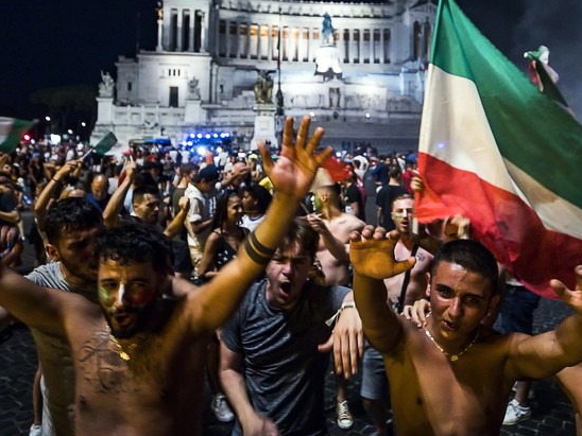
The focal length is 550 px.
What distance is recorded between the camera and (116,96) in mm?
59874

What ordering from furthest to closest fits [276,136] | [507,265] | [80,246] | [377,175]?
1. [276,136]
2. [377,175]
3. [507,265]
4. [80,246]

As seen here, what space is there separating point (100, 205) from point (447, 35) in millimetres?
4153

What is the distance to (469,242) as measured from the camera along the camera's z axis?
83.2 inches

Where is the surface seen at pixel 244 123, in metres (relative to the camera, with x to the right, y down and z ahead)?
(-3.76, -7.72, 44.71)

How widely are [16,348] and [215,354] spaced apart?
3.55m

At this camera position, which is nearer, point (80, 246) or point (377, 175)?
point (80, 246)

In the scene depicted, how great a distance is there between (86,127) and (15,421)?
2978 inches

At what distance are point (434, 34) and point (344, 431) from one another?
2.90m

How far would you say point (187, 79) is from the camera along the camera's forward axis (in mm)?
59831

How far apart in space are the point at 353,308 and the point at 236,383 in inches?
25.4

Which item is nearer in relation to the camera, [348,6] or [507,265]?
[507,265]

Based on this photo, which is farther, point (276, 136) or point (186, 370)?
point (276, 136)

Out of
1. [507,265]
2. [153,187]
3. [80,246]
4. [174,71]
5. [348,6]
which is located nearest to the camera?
[80,246]

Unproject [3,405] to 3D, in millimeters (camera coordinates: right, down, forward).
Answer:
(-2283, 1492, 4464)

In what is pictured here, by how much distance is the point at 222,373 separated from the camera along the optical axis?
2536 millimetres

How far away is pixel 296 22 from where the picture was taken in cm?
7208

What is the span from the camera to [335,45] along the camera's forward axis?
69477 mm

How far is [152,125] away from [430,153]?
4427 centimetres

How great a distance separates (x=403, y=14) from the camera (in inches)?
2749

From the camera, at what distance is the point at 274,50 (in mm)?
72245

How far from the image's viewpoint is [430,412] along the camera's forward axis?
2085 millimetres

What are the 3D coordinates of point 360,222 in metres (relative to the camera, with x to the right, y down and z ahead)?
(0.62, 0.04, 4.86)
